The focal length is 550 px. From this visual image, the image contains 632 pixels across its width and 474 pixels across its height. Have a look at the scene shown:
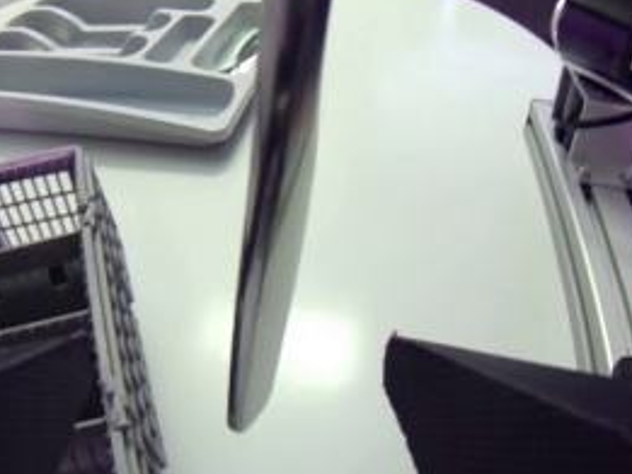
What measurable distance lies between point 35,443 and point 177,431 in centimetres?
22.1

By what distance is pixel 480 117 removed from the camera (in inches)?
20.02

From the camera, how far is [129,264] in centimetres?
36.8

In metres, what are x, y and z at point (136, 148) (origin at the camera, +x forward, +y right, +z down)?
(0.468, -0.159, -0.079)

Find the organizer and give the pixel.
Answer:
(105,49)

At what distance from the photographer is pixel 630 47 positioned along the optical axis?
1.023 feet

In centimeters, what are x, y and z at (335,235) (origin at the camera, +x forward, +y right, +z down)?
(39.2, 1.4, -0.1)

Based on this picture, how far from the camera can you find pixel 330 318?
0.341m

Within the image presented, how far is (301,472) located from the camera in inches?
10.54

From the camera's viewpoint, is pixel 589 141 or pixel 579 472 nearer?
pixel 579 472

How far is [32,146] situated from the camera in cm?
47.3

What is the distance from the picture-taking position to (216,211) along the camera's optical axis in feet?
1.339

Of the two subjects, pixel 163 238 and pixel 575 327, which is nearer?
pixel 575 327

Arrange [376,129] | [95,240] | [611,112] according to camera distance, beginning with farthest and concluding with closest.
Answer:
1. [376,129]
2. [611,112]
3. [95,240]

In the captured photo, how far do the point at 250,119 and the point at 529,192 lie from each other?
0.258 m

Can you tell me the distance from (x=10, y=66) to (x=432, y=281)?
487 mm

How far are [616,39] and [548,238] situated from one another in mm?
154

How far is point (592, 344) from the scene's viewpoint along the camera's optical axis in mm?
300
